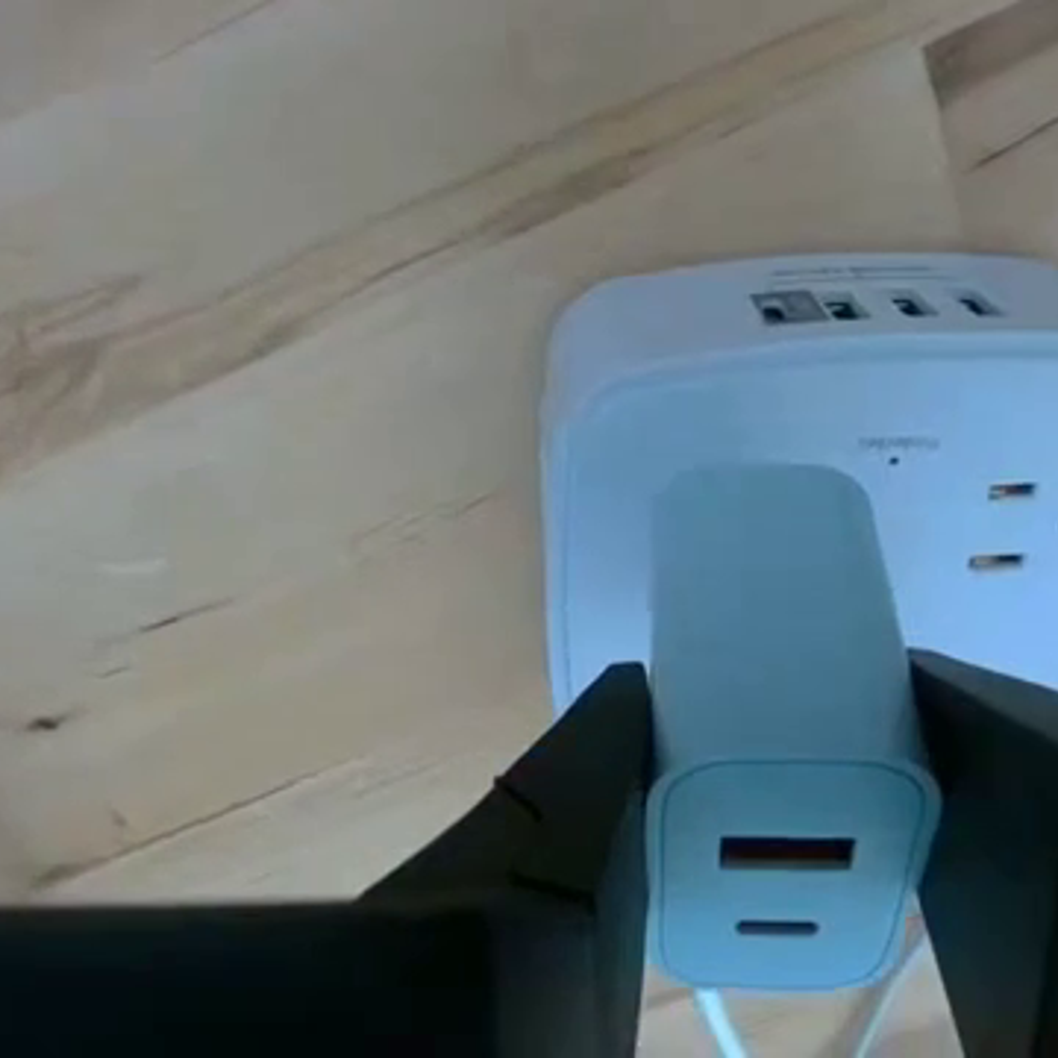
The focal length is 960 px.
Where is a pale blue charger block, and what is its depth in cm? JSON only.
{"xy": [786, 677], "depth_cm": 8.8}
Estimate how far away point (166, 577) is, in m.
0.178
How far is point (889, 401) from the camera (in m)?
0.127
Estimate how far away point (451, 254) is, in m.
0.152
